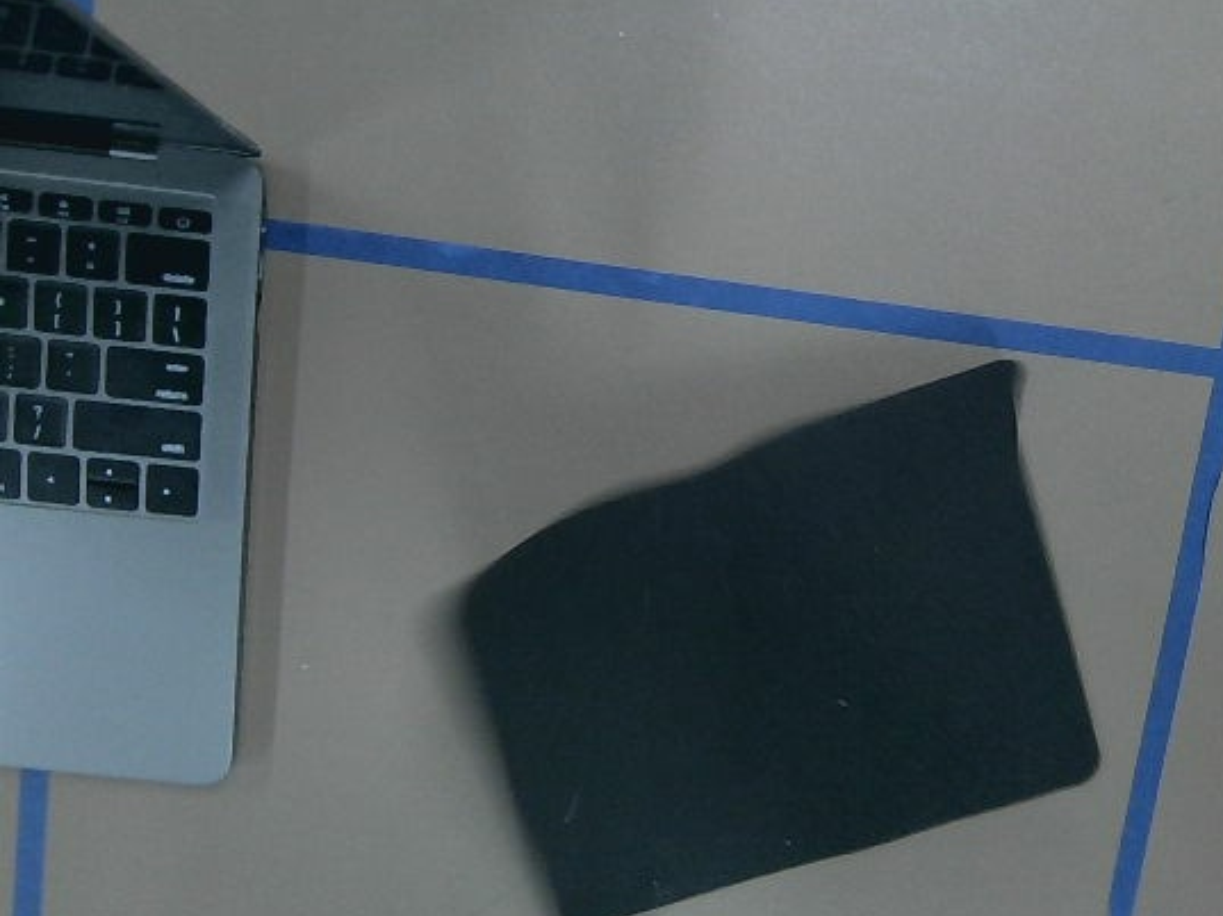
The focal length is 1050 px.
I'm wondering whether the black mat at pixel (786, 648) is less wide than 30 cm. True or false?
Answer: True
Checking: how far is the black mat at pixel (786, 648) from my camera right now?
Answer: Roughly 0.367 m from the viewpoint.
